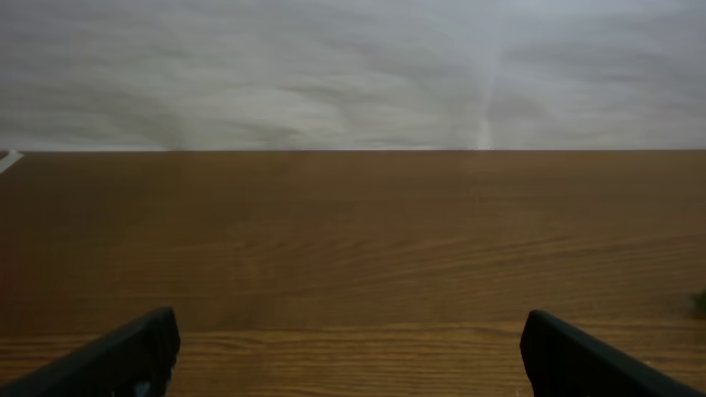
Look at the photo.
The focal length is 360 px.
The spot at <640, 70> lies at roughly 23.1 in from the camera.
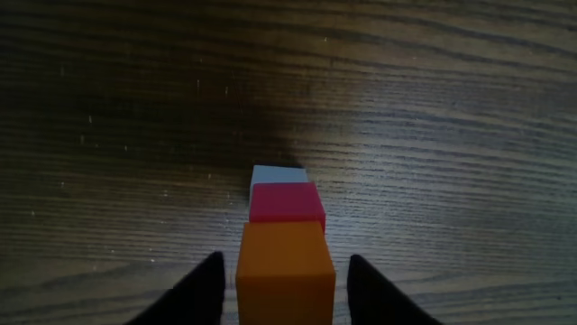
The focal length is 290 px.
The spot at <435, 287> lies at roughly 6.9 in from the camera.
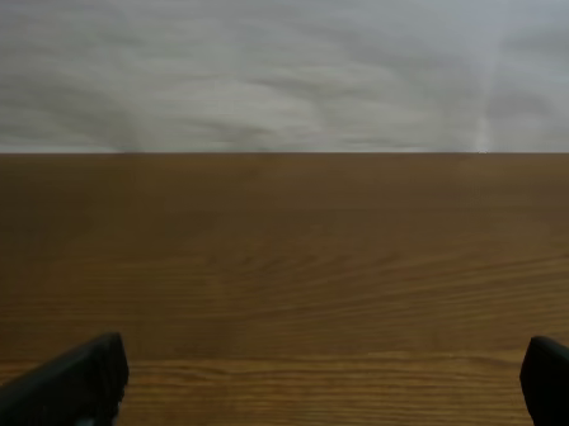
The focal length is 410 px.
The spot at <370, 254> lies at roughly 16.3 in from the camera.
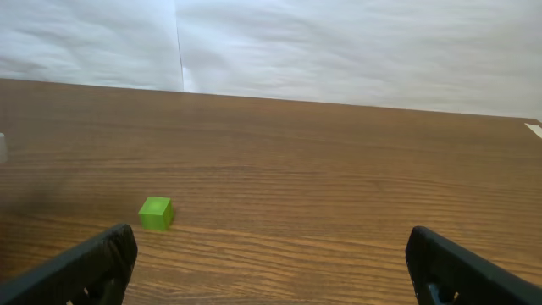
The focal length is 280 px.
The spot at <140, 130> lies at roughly 19.2 in from the camera.
